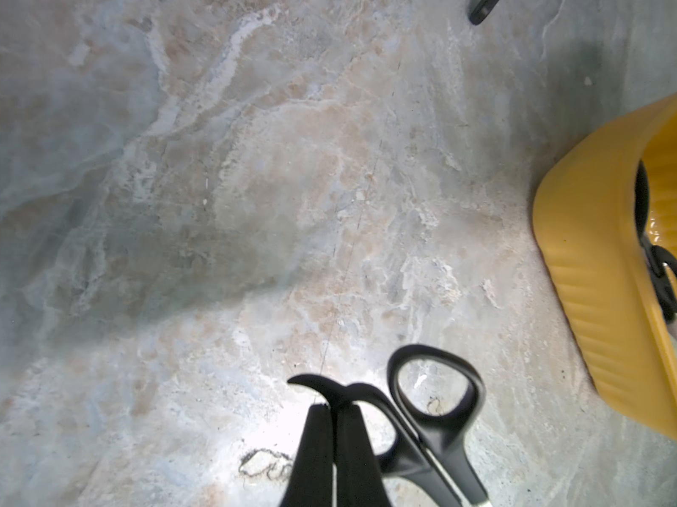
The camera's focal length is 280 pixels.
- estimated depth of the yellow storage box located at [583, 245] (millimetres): 191
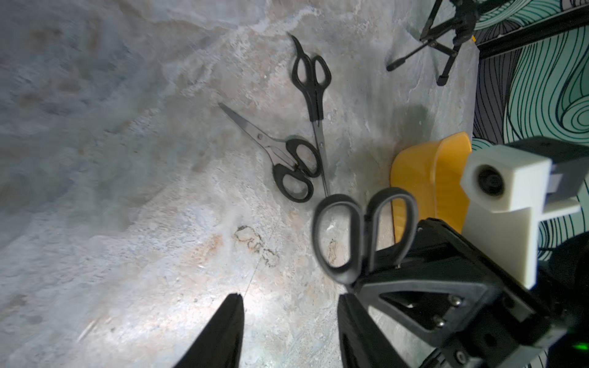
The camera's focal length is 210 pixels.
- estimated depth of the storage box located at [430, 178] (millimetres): 267
